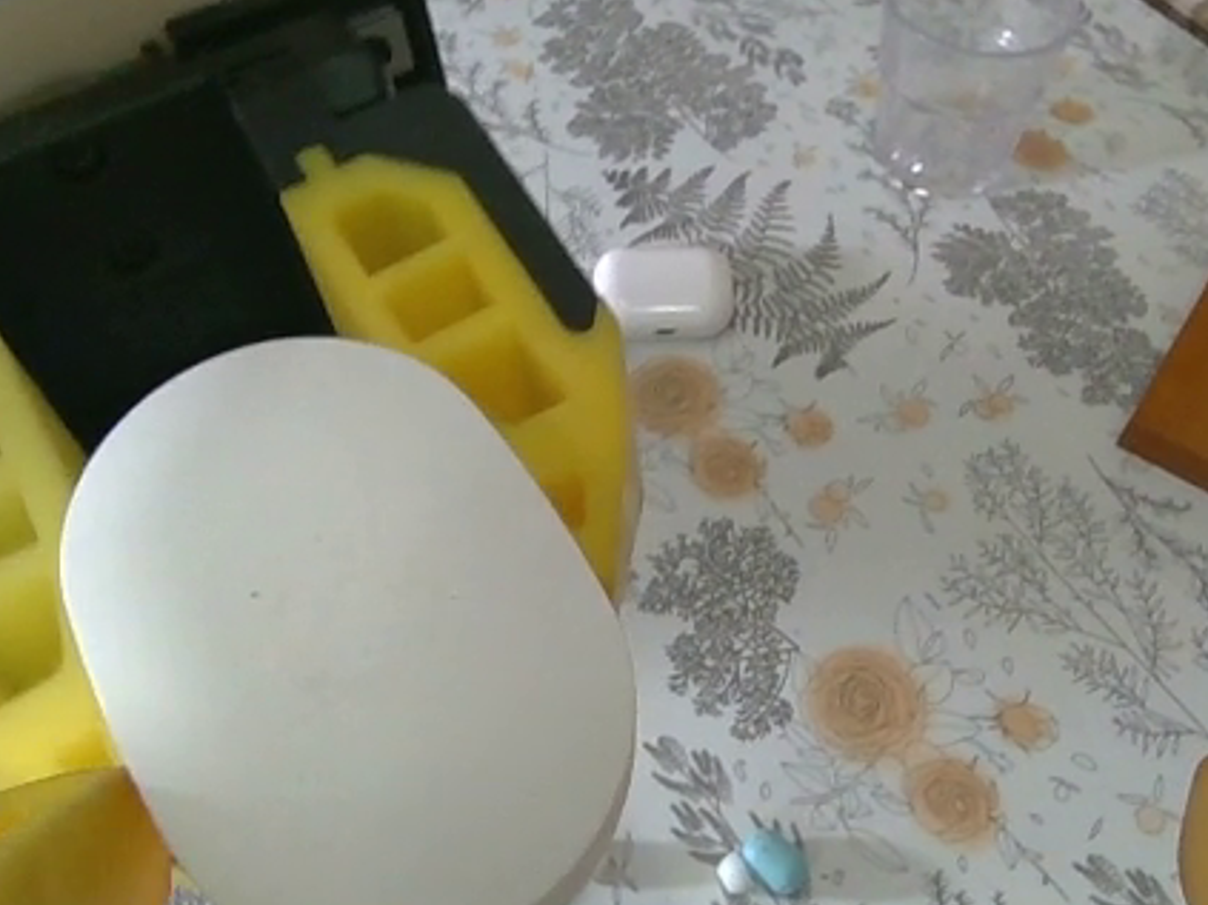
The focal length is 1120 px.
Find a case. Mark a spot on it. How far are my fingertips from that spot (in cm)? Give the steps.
Where the fingertips would meet: pixel (676, 817), depth ≈ 9.3 cm
Case: pixel (355, 652), depth ≈ 8.9 cm
Ahead = object depth − fingertip depth = 8.9 − 9.3 = -0.4 cm
Right of the fingertips ≈ -2.6 cm
Down from the fingertips ≈ -1.5 cm
Total distance = √(ahead² + right² + down²) = √((-0.4)² + (-2.6)² + (-1.5)²) = 3.0 cm
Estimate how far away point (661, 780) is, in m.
0.368
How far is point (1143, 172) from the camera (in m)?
0.550
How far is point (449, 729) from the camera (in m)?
0.087
